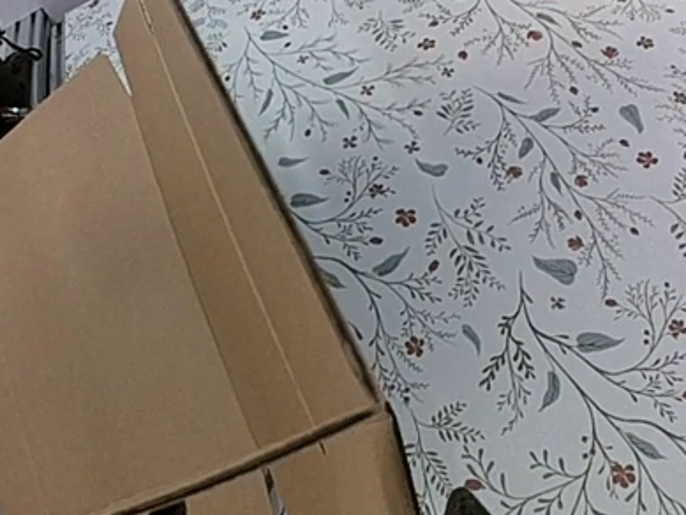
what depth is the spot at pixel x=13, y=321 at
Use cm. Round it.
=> About 40 centimetres.
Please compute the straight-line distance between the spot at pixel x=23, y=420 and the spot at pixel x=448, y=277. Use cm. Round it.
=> 32 centimetres or so.
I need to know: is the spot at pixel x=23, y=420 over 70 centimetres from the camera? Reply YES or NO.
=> NO.
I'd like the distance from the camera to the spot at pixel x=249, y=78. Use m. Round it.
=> 0.58 metres from the camera.
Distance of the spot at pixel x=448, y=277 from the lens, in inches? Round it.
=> It's roughly 17 inches from the lens.
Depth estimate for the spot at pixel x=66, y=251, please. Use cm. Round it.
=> The camera is 39 centimetres from the spot at pixel x=66, y=251.
